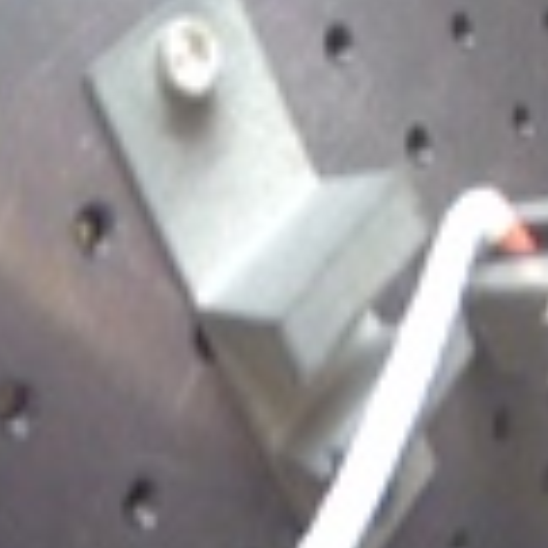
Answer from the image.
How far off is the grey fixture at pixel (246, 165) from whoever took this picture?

117 millimetres

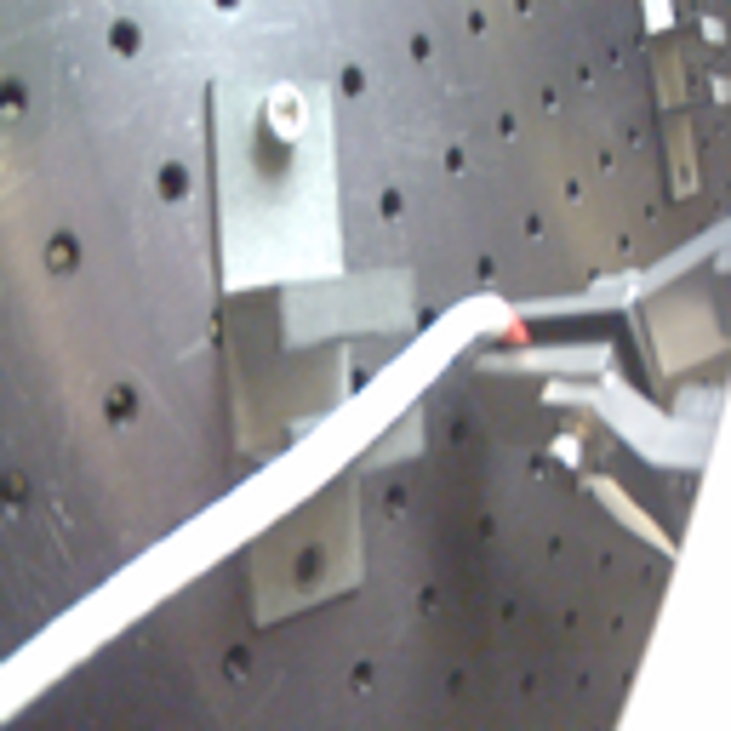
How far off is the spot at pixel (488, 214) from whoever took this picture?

160 millimetres

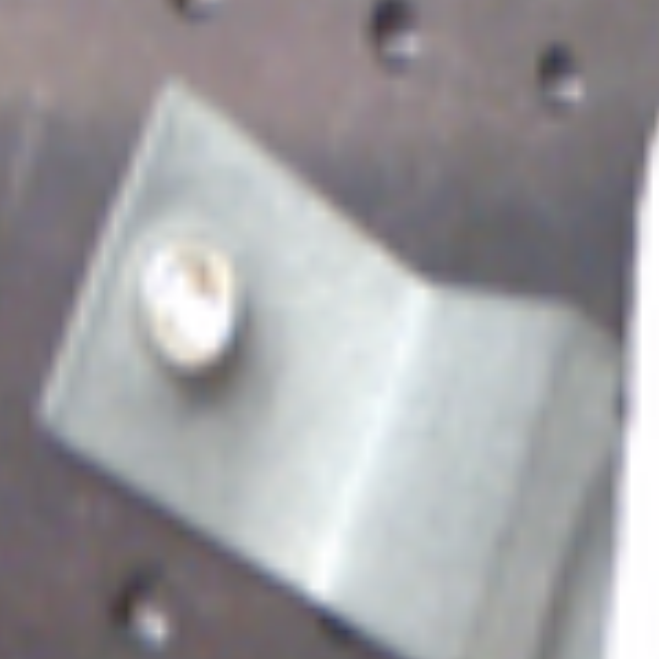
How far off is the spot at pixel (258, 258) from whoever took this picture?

114 millimetres

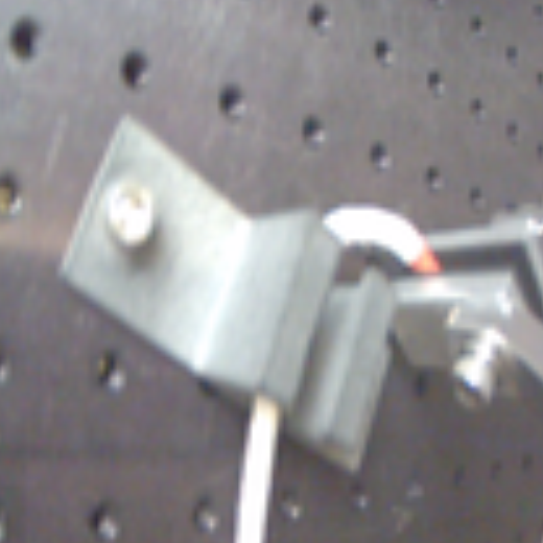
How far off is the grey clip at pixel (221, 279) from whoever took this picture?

119 millimetres

